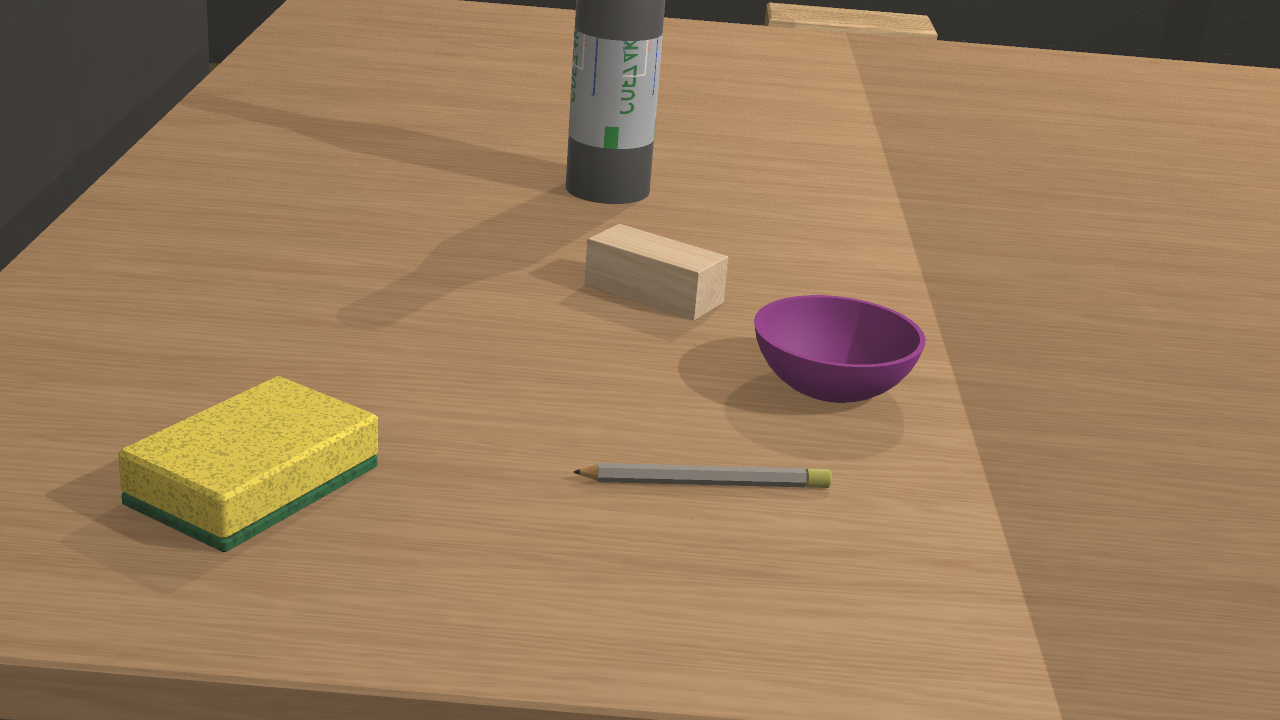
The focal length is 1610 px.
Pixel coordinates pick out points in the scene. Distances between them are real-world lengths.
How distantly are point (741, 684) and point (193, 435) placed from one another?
273 mm

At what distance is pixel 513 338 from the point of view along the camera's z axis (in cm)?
90.6

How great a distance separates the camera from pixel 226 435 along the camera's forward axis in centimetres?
72.4

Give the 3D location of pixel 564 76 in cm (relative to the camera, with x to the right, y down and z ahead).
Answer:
(-6.6, -24.7, 139.8)

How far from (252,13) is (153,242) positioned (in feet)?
9.847

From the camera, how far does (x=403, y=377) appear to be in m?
0.851

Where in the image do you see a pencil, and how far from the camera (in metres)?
[707, 475], 0.767 metres

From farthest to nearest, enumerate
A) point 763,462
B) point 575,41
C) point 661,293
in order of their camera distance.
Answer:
point 575,41 → point 661,293 → point 763,462

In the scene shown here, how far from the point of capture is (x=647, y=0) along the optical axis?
106.2 cm

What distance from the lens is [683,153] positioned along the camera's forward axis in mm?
1229

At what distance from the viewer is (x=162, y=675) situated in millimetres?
612

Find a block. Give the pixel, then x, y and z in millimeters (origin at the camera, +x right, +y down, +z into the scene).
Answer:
(656, 271), at (10, -52, 949)

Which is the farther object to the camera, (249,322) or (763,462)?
(249,322)

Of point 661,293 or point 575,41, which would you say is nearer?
point 661,293

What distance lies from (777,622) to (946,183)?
616mm

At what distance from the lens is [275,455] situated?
0.711 m

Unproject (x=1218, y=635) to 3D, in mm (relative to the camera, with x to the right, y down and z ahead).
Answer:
(248, 118, 688)

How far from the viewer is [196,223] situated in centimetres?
102.6

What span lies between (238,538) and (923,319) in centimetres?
45.7
